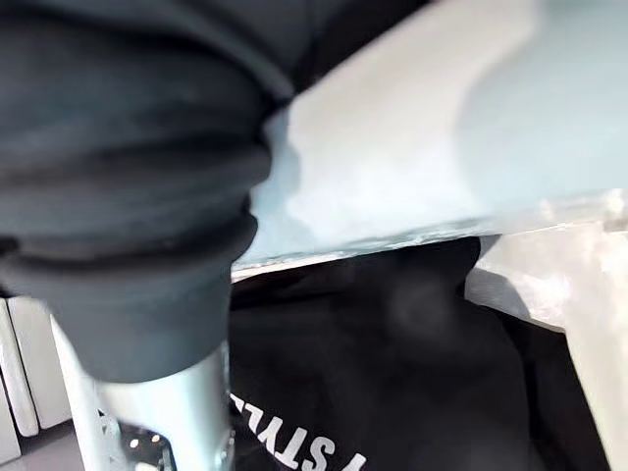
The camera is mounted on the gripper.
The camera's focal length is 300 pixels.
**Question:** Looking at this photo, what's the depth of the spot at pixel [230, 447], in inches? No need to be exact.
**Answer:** Looks like 3 inches.

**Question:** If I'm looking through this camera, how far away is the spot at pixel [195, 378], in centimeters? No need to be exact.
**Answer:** 6 centimeters.

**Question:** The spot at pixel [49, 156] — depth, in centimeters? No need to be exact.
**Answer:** It's roughly 3 centimeters from the lens.

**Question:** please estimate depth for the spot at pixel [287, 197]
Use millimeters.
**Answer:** 64 millimeters from the camera.

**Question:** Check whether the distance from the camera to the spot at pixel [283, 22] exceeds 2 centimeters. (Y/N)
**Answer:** Y

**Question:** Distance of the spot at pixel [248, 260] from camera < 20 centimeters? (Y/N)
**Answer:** Y

